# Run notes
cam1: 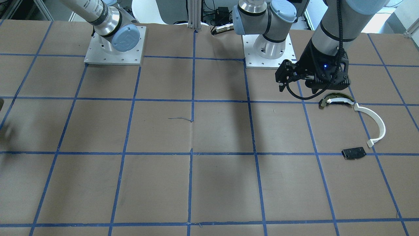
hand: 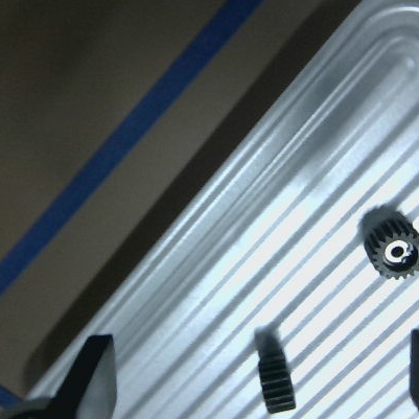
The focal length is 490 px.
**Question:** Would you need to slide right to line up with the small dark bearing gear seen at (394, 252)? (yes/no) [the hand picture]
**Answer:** yes

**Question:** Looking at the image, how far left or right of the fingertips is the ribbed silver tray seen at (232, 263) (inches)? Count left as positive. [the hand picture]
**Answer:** 0.3

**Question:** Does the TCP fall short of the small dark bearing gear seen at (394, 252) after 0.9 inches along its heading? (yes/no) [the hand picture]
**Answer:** yes

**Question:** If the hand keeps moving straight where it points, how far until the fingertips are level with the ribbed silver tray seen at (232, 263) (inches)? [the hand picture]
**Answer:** 1.8

